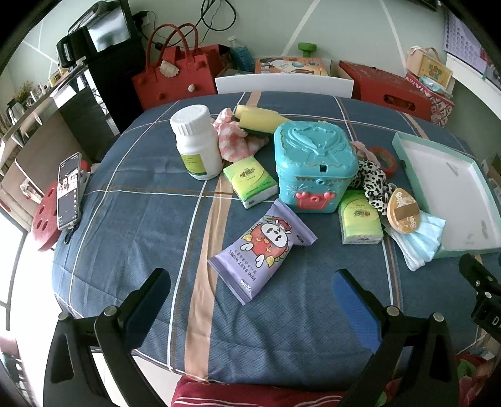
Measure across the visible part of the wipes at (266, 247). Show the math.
Physical size ≈ 10.1 cm
Opposite edges: (225, 284), (299, 219)
Apparent size = √((299 − 225)² + (284 − 219)²) = 98 px
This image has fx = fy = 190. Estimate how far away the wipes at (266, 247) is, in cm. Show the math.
Distance from the camera = focal length × physical size / apparent size = 190 × 10.1 / 98 = 19.6 cm
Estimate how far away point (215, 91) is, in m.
0.494
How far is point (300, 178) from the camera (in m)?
0.165
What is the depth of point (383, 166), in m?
0.249
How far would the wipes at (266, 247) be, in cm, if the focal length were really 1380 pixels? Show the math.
Distance from the camera = focal length × physical size / apparent size = 1380 × 10.1 / 98 = 142.2 cm
